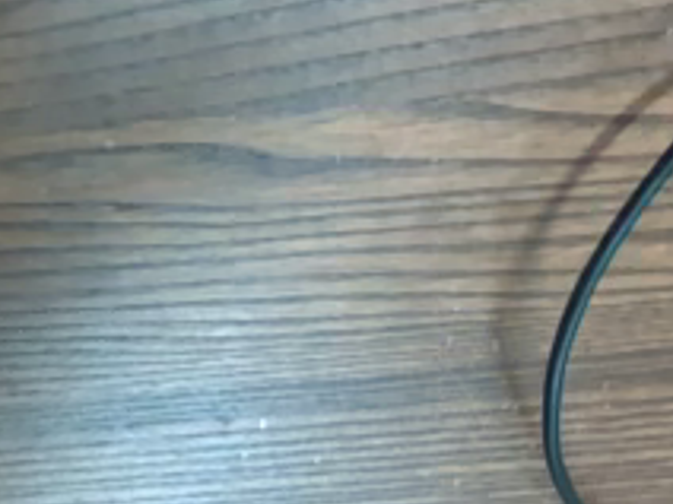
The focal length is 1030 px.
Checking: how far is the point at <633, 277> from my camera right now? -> Around 28.9 cm
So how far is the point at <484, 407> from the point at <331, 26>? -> Around 11.5 cm
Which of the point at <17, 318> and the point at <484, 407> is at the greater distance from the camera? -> The point at <484, 407>
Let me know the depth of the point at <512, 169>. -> Around 26.9 cm
